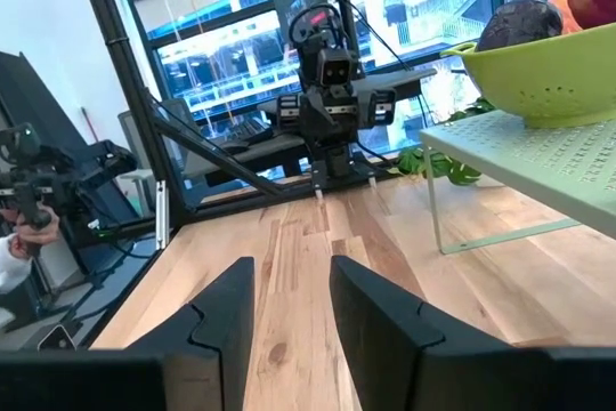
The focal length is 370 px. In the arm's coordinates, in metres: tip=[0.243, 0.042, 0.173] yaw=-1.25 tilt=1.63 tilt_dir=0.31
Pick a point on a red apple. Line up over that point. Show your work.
Red apple: at (593, 17)
Going straight down, the gripper lands: below the picture
Error right in the picture ~ 0.230 m
Error up in the picture ~ 0.178 m
Picture right, in the arm's axes = (cos(yaw), sin(yaw)) = (cos(-1.25), sin(-1.25)) = (0.315, -0.949)
Picture up, in the arm's axes = (-sin(yaw), cos(yaw)) = (0.949, 0.315)
Move = error right * picture right + error up * picture up = 0.230 * (0.315, -0.949) + 0.178 * (0.949, 0.315) = (0.241, -0.162) m
Target = tip + move = (0.243, 0.042) + (0.241, -0.162) = (0.484, -0.120) m
Distance to move = sqrt(0.241**2 + (-0.162)**2) = 0.290 m
Lined up to begin with (within 0.02 m)? 0.290 >= 0.02, so no
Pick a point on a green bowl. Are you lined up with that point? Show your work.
Green bowl: at (548, 79)
Going straight down, the gripper lands: below the picture
Error right in the picture ~ 0.195 m
Error up in the picture ~ 0.172 m
Picture right, in the arm's axes = (cos(yaw), sin(yaw)) = (cos(-1.25), sin(-1.25)) = (0.315, -0.949)
Picture up, in the arm's axes = (-sin(yaw), cos(yaw)) = (0.949, 0.315)
Move = error right * picture right + error up * picture up = 0.195 * (0.315, -0.949) + 0.172 * (0.949, 0.315) = (0.225, -0.131) m
Target = tip + move = (0.243, 0.042) + (0.225, -0.131) = (0.468, -0.089) m
Distance to move = sqrt(0.225**2 + (-0.131)**2) = 0.260 m
Lined up (within 0.02 m)? 0.260 >= 0.02, so no
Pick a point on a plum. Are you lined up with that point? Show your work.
Plum: at (525, 22)
Going straight down, the gripper lands: below the picture
Error right in the picture ~ 0.199 m
Error up in the picture ~ 0.197 m
Picture right, in the arm's axes = (cos(yaw), sin(yaw)) = (cos(-1.25), sin(-1.25)) = (0.315, -0.949)
Picture up, in the arm's axes = (-sin(yaw), cos(yaw)) = (0.949, 0.315)
Move = error right * picture right + error up * picture up = 0.199 * (0.315, -0.949) + 0.197 * (0.949, 0.315) = (0.250, -0.127) m
Target = tip + move = (0.243, 0.042) + (0.250, -0.127) = (0.493, -0.085) m
Distance to move = sqrt(0.250**2 + (-0.127)**2) = 0.280 m
Lined up (within 0.02 m)? 0.280 >= 0.02, so no
